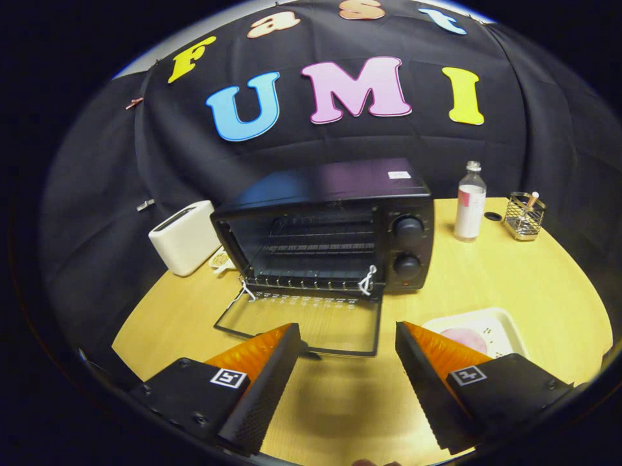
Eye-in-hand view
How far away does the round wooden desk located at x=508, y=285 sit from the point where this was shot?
10 inches
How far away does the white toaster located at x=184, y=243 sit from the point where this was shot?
21 inches
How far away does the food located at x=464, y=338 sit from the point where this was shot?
8 inches
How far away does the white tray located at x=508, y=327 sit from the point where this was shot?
7 inches
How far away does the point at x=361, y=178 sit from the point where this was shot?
12 inches
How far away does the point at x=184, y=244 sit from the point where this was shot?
21 inches
